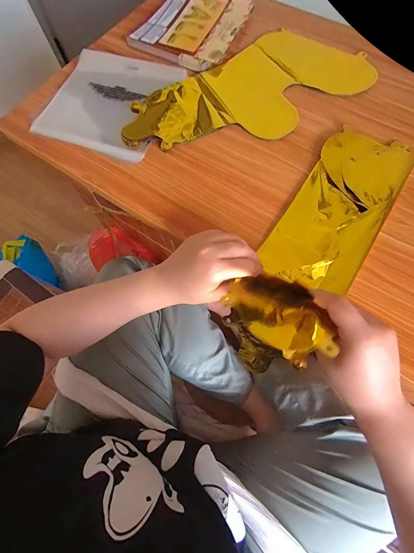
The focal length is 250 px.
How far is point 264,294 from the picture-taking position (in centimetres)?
26.5

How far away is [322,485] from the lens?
388 mm

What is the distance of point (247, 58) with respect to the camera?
1.478 ft

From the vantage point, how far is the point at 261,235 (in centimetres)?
35.0

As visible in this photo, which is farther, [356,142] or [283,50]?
[283,50]

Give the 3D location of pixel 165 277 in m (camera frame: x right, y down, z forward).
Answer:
(-0.052, 0.001, 0.319)

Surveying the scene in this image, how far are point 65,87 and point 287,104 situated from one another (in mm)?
381

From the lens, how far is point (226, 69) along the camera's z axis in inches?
17.63

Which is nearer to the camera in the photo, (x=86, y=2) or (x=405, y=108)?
(x=405, y=108)

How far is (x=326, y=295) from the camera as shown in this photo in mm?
255

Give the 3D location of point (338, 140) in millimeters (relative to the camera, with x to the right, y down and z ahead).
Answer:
(201, -208, 388)

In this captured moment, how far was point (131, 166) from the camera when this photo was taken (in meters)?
0.391

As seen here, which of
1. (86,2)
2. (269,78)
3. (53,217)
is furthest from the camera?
(53,217)

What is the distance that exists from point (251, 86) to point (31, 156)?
1619 mm

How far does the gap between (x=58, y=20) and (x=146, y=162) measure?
1.301 metres

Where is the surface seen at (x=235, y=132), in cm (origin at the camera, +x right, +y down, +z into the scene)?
(4.5, -23.0, 40.5)

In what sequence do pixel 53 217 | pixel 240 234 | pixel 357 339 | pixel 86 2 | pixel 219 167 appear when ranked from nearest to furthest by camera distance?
pixel 357 339, pixel 240 234, pixel 219 167, pixel 86 2, pixel 53 217

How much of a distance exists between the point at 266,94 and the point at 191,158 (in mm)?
177

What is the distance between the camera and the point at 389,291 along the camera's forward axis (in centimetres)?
32.2

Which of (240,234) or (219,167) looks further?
(219,167)

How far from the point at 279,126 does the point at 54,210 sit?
6.027 feet

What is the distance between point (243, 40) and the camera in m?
0.475

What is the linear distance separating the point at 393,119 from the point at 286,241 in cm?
28.4
